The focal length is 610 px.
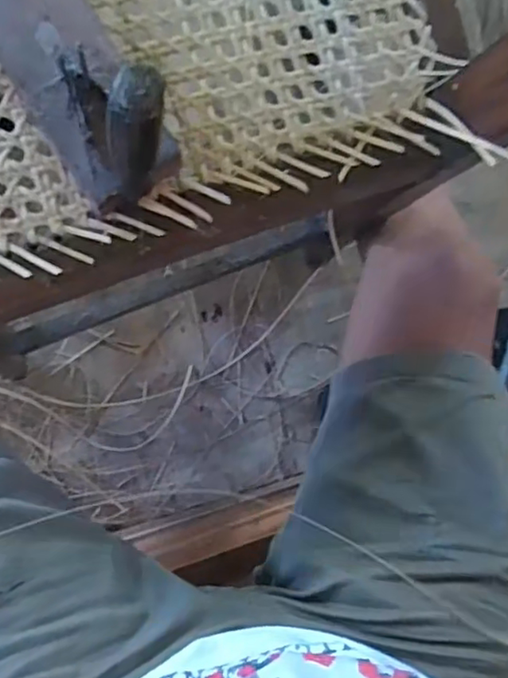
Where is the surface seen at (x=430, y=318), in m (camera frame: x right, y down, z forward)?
(0.140, -0.015, 0.493)

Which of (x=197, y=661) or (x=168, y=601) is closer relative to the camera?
(x=197, y=661)

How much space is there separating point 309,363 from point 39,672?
53.1 centimetres

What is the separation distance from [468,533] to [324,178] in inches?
10.33

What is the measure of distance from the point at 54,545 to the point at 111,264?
0.675 feet

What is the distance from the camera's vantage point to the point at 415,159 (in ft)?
1.304

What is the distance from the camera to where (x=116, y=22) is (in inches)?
14.73

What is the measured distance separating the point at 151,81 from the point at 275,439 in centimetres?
59.6

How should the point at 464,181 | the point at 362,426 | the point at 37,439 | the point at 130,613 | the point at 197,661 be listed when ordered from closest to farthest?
the point at 197,661 < the point at 130,613 < the point at 362,426 < the point at 37,439 < the point at 464,181

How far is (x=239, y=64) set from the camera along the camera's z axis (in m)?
0.383

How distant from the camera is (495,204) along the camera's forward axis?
0.879 meters

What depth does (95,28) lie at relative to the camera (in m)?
0.348

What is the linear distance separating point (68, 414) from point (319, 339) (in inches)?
13.47

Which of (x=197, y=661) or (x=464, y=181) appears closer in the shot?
(x=197, y=661)

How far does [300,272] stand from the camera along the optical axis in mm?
817

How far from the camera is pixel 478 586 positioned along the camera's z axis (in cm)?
41.4

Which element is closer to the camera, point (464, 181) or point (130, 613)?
point (130, 613)

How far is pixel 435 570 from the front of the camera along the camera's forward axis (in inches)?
16.08

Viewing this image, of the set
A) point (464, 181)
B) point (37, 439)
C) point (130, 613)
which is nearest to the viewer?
point (130, 613)

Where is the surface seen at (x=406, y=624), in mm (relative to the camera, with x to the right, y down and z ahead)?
(105, 195, 395)

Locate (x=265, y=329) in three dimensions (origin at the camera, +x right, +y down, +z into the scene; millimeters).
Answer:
(15, -10, 816)

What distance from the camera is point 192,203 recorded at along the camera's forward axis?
0.373m

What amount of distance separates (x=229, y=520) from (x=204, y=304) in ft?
0.917
